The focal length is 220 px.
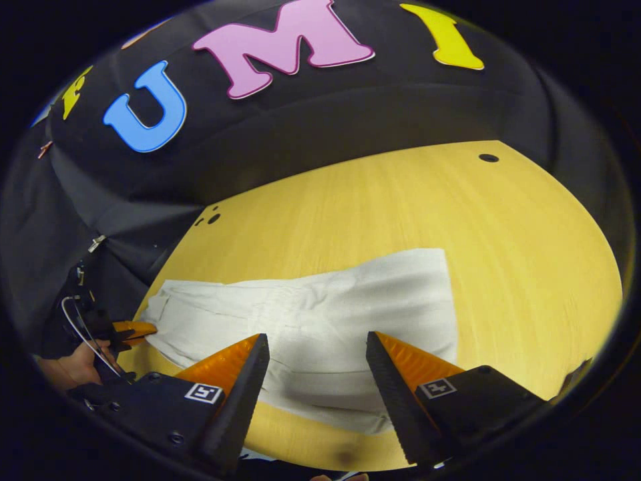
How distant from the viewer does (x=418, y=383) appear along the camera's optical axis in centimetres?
7.3

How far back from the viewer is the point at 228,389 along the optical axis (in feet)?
0.233

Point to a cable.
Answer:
(69, 314)

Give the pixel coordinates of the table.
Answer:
(432, 200)

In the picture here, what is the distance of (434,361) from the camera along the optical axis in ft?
0.294

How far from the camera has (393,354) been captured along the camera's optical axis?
4.20 inches

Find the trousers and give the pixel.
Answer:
(318, 314)

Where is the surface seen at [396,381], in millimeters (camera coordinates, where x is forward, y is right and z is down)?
(79, 38, 78)

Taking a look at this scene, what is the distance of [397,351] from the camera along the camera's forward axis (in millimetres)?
110

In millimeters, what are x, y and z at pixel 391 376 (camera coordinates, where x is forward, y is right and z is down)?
(84, 37, 78)

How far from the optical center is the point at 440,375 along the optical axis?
2.94 inches

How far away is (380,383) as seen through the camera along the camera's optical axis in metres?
0.095

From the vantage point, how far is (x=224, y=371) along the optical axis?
0.088 m

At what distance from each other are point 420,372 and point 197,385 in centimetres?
11.0
